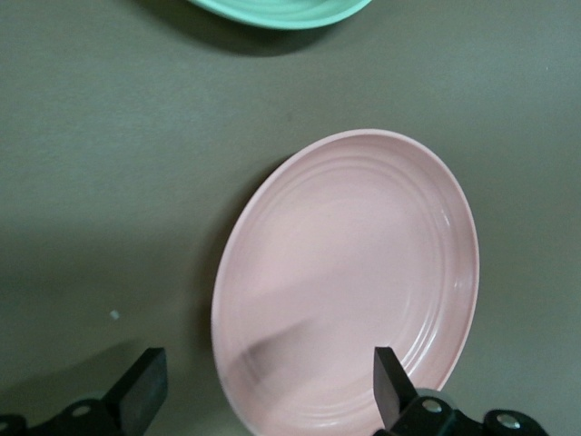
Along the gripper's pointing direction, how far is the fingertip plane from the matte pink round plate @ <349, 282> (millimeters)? About 67 mm.
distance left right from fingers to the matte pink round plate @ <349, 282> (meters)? Right: 0.047 m.
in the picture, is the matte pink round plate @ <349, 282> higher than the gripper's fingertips Yes.
